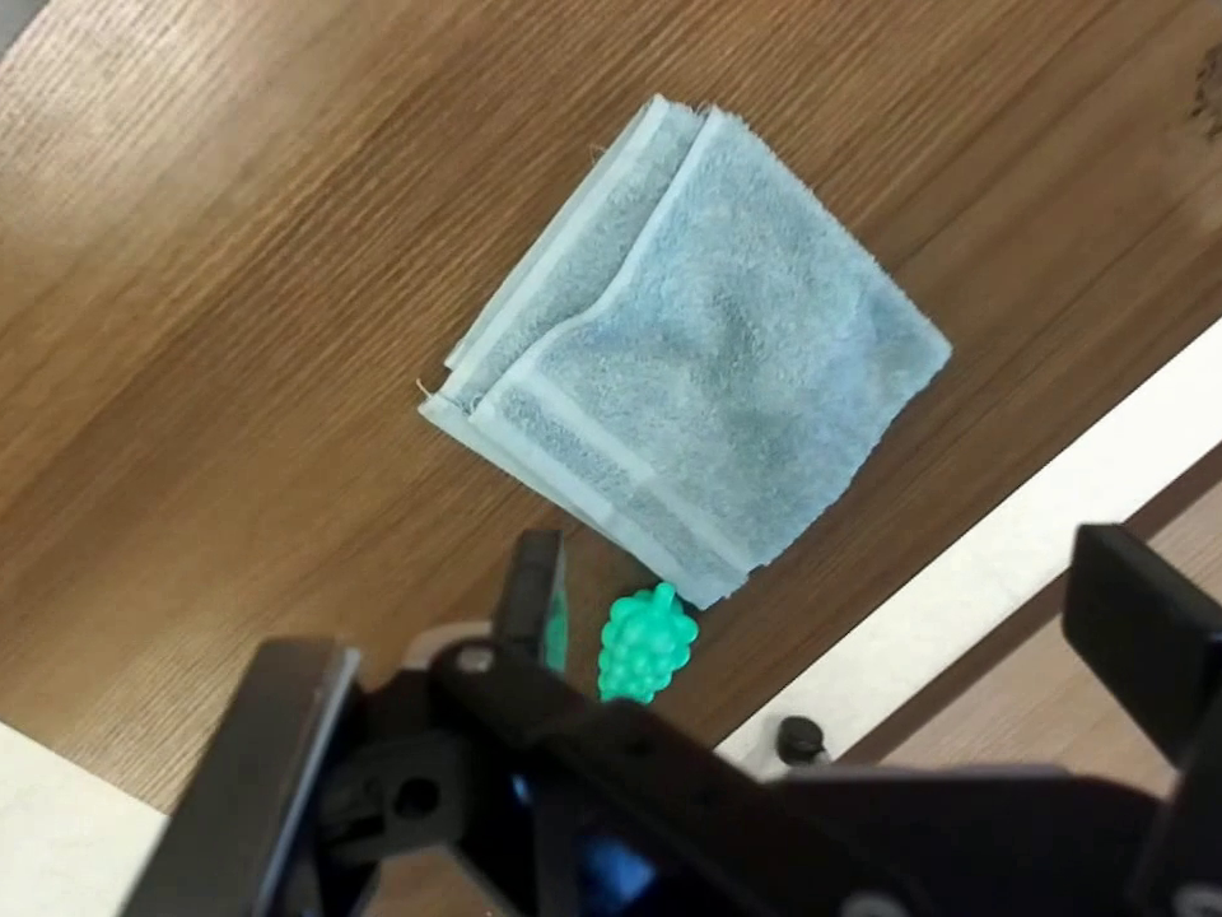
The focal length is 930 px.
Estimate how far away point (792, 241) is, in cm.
40.6
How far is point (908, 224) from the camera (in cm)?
41.9
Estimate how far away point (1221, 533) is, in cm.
44.7
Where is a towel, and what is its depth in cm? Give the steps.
Location: (696, 361)
Edges: (573, 513), (819, 202)
Span in pixels = sqrt((819 - 573)^2 + (513 - 202)^2) = 397 px
True span: about 17.8 cm
Distance from the camera = focal length * true span / span in pixels = 930 * 17.8 / 397 = 41.7 cm
